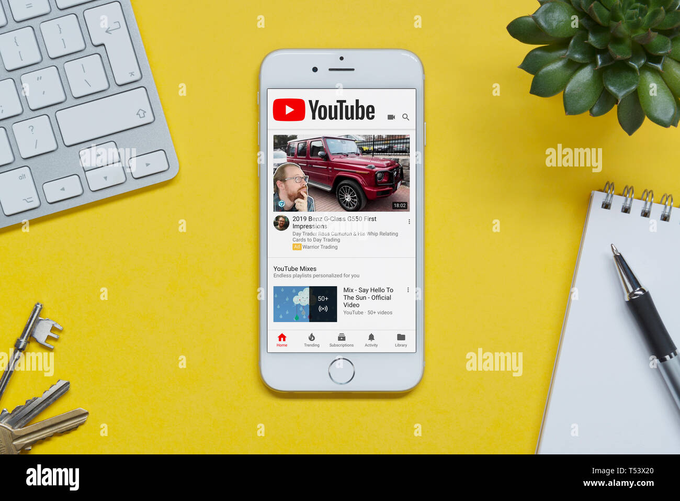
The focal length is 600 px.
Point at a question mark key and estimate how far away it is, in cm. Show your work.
Position in the image: (34, 136)
Endpoints: (16, 140), (54, 133)
Size in pixels = sqrt((54 - 16)**2 + (140 - 133)**2) = 39 px
Physical size ~ 1.6 cm
Depth = focal length * physical size / size in pixels = 600 * 1.6 / 39 = 24.6 cm
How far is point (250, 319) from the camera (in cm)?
25.4
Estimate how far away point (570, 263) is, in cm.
25.4
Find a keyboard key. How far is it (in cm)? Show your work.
Position in the image: (104, 116)
Endpoints: (60, 129), (150, 104)
Size in pixels = sqrt((150 - 60)**2 + (129 - 104)**2) = 93 px
Physical size ~ 3.9 cm
Depth = focal length * physical size / size in pixels = 600 * 3.9 / 93 = 25.2 cm
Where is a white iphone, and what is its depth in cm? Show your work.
Position in the image: (342, 220)
Endpoints: (340, 389), (342, 49)
Size in pixels = sqrt((342 - 340)**2 + (389 - 49)**2) = 340 px
Physical size ~ 13.9 cm
Depth = focal length * physical size / size in pixels = 600 * 13.9 / 340 = 24.5 cm
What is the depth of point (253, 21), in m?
0.255
